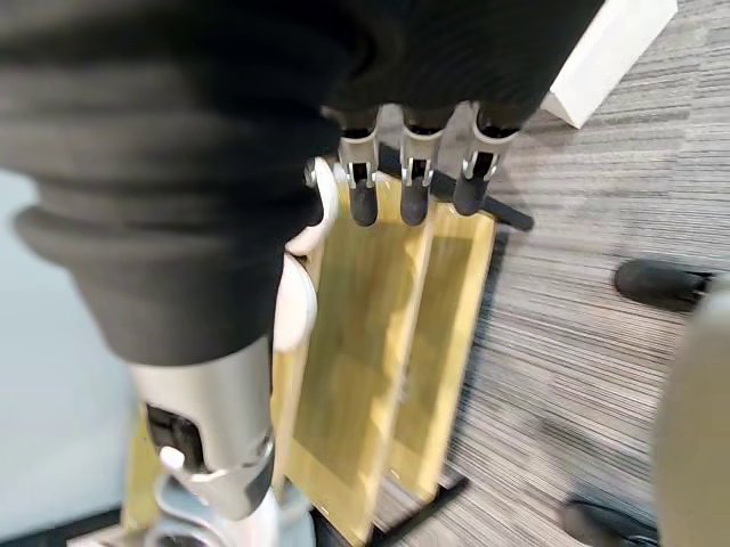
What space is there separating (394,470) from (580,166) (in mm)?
614

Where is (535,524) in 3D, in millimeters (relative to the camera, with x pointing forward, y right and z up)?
(580, 301, -381)

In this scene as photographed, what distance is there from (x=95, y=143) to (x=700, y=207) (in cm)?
65.1

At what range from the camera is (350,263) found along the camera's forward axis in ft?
1.74

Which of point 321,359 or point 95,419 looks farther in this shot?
point 321,359

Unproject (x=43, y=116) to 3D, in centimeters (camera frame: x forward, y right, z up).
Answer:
(3.5, -3.1, 1.8)

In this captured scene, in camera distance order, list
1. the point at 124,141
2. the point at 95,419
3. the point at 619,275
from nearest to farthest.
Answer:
the point at 124,141 < the point at 95,419 < the point at 619,275

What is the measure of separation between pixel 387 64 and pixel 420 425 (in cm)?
64.7

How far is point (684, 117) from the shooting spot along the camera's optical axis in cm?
47.1

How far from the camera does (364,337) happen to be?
0.51 meters

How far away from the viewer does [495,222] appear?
565 mm

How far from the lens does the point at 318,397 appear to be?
1.860ft

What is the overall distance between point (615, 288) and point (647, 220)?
0.10 m

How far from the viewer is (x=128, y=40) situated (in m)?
0.03

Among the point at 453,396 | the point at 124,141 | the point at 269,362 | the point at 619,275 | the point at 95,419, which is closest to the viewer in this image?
the point at 124,141

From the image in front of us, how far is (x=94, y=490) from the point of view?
0.45m

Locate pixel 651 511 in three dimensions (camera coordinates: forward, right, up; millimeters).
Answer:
(477, 410, -299)

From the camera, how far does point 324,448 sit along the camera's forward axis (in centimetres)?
55.3

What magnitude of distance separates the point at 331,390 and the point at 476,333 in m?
0.30

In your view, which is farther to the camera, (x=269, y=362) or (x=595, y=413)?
(x=595, y=413)

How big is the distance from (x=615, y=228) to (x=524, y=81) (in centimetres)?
59.0

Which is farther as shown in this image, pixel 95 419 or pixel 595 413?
pixel 595 413

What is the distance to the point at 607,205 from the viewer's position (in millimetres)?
533
